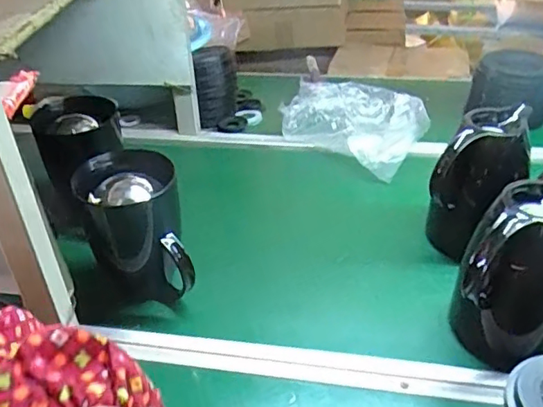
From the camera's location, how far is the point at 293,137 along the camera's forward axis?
110.6 cm

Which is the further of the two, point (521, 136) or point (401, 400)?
point (521, 136)

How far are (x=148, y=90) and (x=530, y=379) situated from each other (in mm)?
863

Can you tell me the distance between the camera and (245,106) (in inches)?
47.92

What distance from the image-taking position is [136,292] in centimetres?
77.9

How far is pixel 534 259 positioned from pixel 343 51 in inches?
52.72

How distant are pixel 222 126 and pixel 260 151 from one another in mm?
107

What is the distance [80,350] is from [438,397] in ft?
1.579

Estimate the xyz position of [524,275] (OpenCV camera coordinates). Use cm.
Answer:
(29.0, 8.2, 63.4)

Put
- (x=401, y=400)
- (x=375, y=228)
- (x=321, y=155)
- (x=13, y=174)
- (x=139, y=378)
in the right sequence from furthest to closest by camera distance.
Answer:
1. (x=321, y=155)
2. (x=375, y=228)
3. (x=401, y=400)
4. (x=13, y=174)
5. (x=139, y=378)

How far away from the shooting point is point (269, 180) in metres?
1.057

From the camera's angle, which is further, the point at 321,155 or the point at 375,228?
the point at 321,155

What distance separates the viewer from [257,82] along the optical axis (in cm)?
131.3

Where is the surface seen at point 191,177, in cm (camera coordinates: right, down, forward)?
(-15.6, -5.1, 105.5)

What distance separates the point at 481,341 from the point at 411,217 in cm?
25.1

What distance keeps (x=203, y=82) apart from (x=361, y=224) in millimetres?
445

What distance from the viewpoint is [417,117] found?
103.8cm

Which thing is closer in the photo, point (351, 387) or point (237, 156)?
point (351, 387)

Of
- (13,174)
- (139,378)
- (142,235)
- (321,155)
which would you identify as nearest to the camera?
(139,378)

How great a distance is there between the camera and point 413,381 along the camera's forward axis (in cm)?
63.8

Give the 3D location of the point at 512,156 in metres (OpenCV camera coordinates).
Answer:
(0.328, -0.065, 0.753)

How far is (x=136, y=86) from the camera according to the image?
1.099 metres

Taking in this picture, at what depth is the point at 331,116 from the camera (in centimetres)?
107.8
